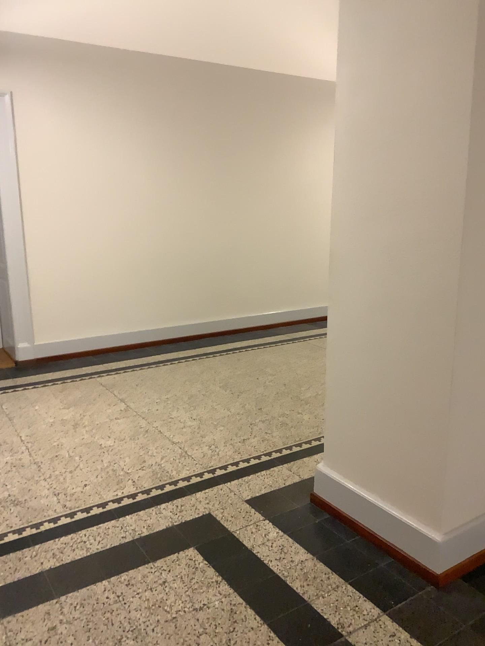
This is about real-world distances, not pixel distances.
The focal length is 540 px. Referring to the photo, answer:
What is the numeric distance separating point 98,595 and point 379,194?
196 centimetres

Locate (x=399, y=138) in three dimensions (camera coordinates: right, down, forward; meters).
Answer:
(0.61, -0.69, 2.10)

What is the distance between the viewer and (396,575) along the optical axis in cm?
222

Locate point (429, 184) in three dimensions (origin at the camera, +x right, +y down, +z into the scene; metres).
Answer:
(0.70, -0.49, 2.00)

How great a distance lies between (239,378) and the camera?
4.80 m

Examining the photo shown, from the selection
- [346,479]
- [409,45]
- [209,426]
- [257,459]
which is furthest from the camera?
[209,426]

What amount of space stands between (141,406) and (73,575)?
1.93 m

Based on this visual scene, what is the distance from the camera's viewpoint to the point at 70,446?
3404 mm

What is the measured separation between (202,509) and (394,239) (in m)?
1.61

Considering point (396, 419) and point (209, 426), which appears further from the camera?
point (209, 426)

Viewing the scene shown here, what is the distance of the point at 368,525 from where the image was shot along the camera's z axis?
2.44 meters

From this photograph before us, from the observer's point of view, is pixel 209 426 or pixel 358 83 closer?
pixel 358 83

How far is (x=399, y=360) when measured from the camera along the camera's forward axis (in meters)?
2.23

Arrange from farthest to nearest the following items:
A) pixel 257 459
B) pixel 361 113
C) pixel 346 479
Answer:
pixel 257 459, pixel 346 479, pixel 361 113

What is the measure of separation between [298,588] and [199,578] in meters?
0.40

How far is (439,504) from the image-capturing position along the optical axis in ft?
7.14

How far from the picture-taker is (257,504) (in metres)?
2.75

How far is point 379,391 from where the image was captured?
92.4 inches

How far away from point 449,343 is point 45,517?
6.68 feet

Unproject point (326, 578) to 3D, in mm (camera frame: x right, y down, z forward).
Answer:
(344, 1069, 2197)

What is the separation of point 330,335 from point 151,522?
124 cm

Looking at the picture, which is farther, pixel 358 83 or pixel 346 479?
pixel 346 479

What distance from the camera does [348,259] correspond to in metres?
2.40
